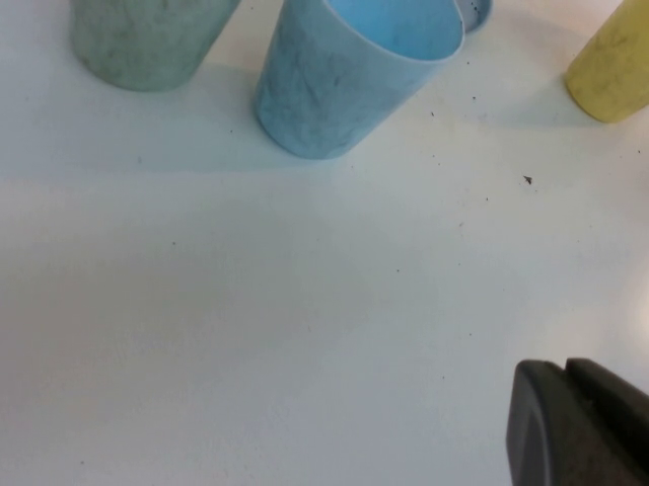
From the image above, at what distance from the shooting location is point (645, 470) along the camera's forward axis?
79 mm

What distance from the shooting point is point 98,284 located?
230 mm

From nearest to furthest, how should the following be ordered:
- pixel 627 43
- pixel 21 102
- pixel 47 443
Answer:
pixel 47 443
pixel 21 102
pixel 627 43

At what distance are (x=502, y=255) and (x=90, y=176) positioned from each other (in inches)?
8.59

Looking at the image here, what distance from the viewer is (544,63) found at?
17.89 inches

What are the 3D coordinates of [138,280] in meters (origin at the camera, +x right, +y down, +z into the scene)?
(-0.070, 0.012, 0.238)

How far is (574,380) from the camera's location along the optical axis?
101 mm

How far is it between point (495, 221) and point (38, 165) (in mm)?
239

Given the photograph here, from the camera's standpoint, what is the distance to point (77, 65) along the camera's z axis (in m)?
0.268

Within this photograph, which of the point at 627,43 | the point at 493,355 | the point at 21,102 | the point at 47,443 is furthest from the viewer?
the point at 627,43

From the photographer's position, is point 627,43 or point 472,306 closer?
point 472,306

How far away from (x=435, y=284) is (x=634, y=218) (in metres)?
0.193

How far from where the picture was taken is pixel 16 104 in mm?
246

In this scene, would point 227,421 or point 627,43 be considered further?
point 627,43

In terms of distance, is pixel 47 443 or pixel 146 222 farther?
pixel 146 222

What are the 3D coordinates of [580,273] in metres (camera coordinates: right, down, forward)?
(0.155, 0.014, 0.367)

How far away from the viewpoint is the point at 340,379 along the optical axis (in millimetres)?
261

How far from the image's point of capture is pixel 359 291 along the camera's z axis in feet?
0.937

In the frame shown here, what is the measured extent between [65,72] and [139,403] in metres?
0.145

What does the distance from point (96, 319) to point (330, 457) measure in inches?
4.10

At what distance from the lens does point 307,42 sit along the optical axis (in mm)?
248

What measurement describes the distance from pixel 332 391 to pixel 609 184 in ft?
0.907

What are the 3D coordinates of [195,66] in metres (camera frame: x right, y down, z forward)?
(-0.057, -0.084, 0.280)
